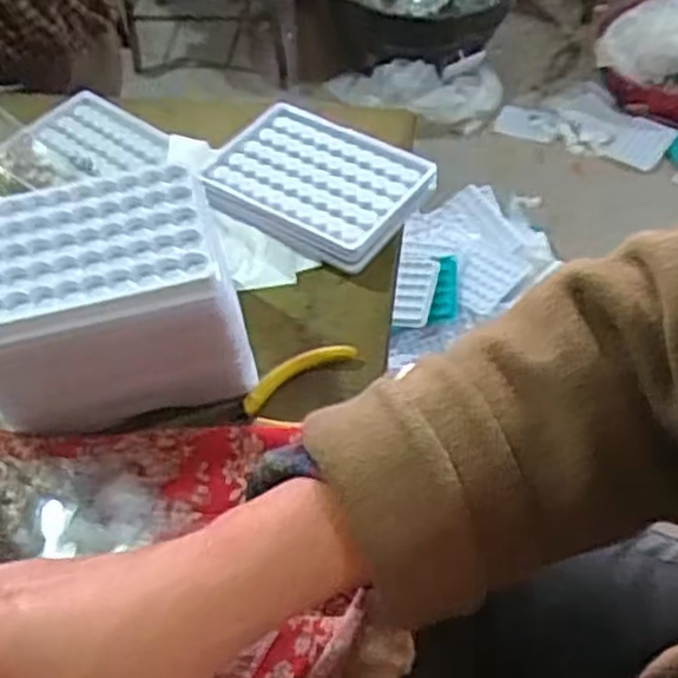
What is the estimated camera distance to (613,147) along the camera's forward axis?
169.3 centimetres

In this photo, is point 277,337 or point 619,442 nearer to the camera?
point 619,442

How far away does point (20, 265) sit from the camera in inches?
15.08

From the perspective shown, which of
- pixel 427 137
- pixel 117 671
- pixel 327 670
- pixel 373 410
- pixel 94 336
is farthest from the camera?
pixel 427 137

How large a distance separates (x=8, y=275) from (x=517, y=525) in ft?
0.830

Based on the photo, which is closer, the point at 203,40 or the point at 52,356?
the point at 52,356

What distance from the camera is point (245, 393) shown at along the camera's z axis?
0.448m

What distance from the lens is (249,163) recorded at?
54.1 centimetres

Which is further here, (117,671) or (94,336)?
(94,336)

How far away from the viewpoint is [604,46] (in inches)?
64.63

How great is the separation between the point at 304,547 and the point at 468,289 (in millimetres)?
736

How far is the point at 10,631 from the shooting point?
0.245m

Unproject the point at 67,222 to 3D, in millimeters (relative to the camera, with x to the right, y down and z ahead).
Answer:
(-131, -56, 399)

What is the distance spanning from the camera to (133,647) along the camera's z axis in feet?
0.813

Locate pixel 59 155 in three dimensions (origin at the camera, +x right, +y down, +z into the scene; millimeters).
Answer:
(-193, -126, 574)

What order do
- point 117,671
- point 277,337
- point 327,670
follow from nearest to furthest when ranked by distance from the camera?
point 117,671, point 327,670, point 277,337

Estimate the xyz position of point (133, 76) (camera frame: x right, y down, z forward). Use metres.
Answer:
(-0.465, -0.594, 1.897)

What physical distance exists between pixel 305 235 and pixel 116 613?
0.974 feet

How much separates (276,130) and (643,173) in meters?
1.275

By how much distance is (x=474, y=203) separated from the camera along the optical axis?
1.063m

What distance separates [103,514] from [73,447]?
39 mm

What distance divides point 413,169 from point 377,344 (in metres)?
0.125

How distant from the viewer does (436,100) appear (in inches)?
67.20
